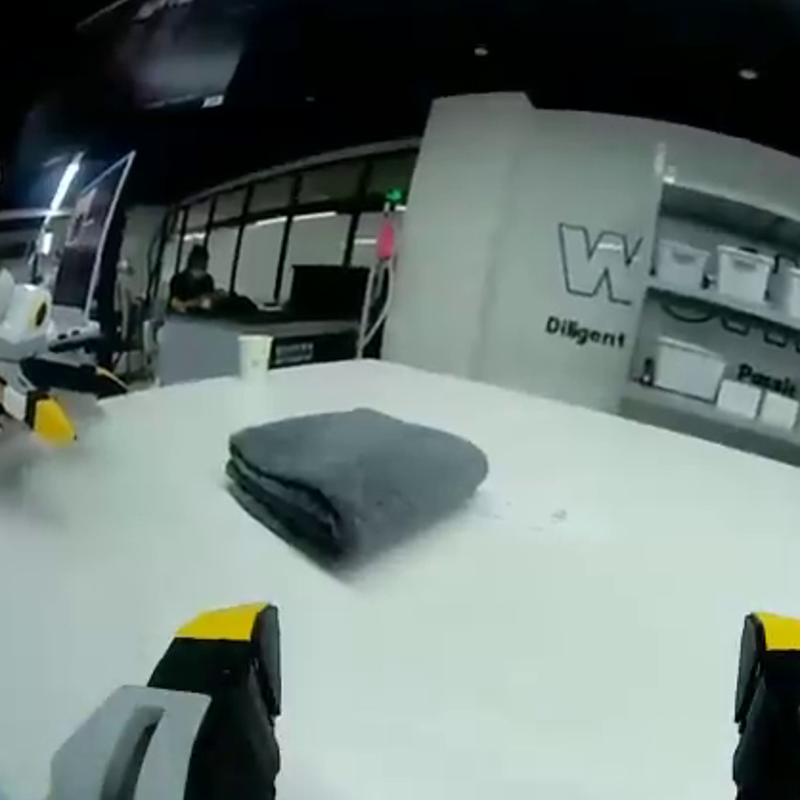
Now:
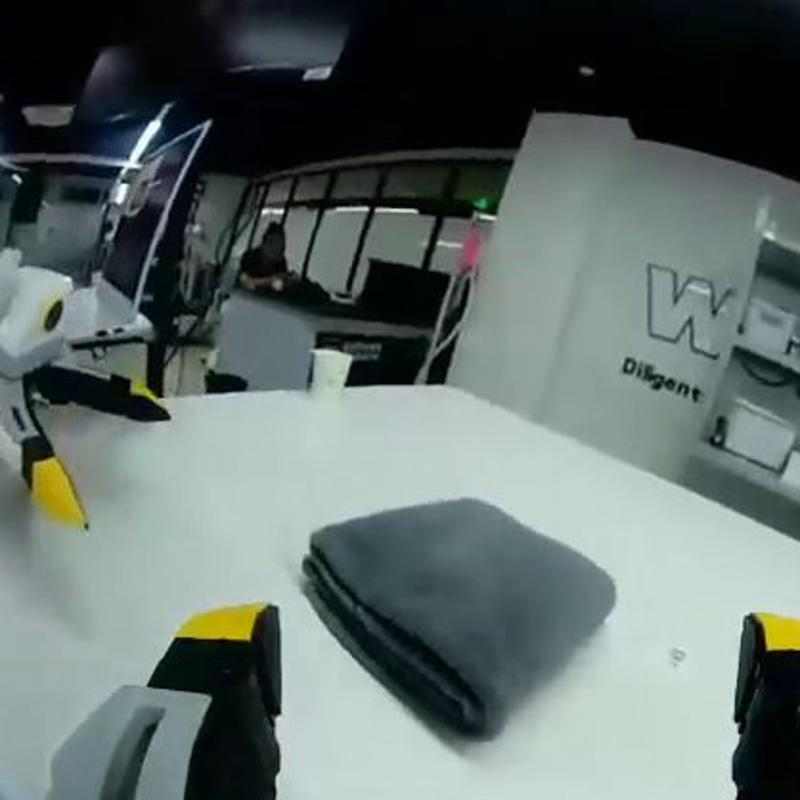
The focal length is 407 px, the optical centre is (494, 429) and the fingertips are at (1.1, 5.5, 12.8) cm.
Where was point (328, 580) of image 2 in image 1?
[242, 468]
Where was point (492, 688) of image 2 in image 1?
[368, 515]
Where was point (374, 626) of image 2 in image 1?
[273, 487]
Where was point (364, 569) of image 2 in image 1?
[270, 451]
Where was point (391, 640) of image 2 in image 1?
[286, 493]
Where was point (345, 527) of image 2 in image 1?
[257, 428]
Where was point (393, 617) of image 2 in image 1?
[288, 476]
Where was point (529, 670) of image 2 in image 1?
[407, 507]
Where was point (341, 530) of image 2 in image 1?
[254, 430]
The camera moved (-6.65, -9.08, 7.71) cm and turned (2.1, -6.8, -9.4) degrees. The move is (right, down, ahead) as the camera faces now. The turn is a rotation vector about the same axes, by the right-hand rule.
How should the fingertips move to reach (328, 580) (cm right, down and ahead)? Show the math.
Same point in image 1: (242, 468)
Lens distortion: too large to triangulate
Estimated depth: about 24.9 cm
Right of the camera: about -11.4 cm
Down from the camera: about 10.4 cm
Offset = (right, down, depth) - fingertips = (-11.4, 10.4, 24.9) - (1.1, 5.5, 12.8) = (-12.5, 4.9, 12.1) cm
Between the fingers? no
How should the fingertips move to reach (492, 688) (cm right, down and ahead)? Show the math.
Same point in image 1: (368, 515)
Lens distortion: too large to triangulate
Estimated depth: about 18.0 cm
Right of the camera: about -0.1 cm
Down from the camera: about 13.4 cm
Offset = (right, down, depth) - fingertips = (-0.1, 13.4, 18.0) - (1.1, 5.5, 12.8) = (-1.2, 7.9, 5.2) cm
Between the fingers? no
